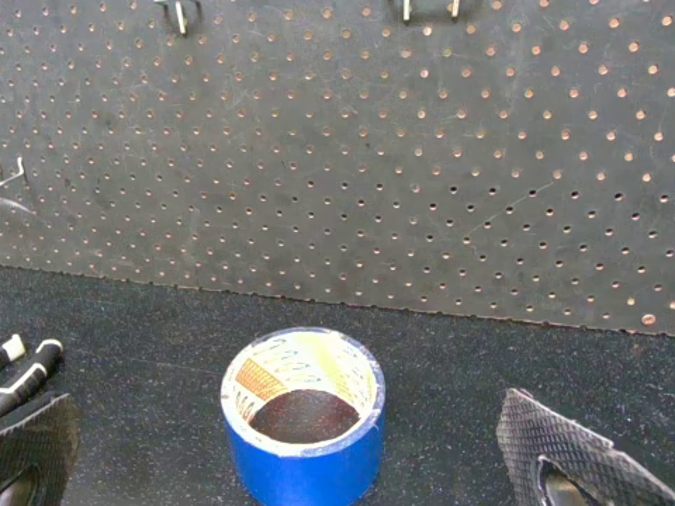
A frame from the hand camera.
How much more must the gripper move forward for its fingers to be level with the pegboard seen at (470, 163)? (Unit: inches) Just the number.
9.4
Straight-line distance, gripper fingertips to the tape roll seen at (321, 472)? (Unit: inches) Just the number.
5.5
hmm, the pegboard... left of my hand or right?
right
